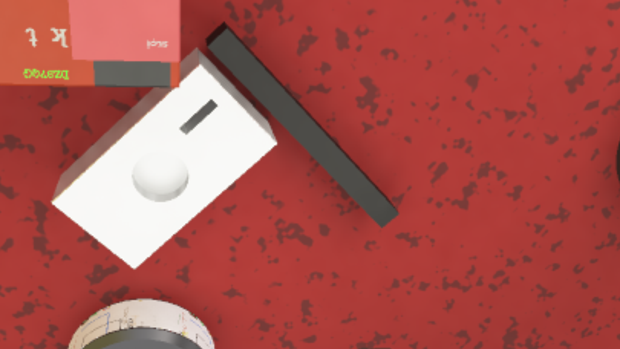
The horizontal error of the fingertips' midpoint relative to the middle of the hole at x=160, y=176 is 0.038 m.
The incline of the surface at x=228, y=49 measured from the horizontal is 0 degrees.
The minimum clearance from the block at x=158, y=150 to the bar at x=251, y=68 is 0.006 m.
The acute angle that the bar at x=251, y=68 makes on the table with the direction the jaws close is 49 degrees.
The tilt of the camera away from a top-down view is 27 degrees.
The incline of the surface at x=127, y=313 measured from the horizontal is 90 degrees.
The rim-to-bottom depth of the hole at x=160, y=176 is 0.009 m.
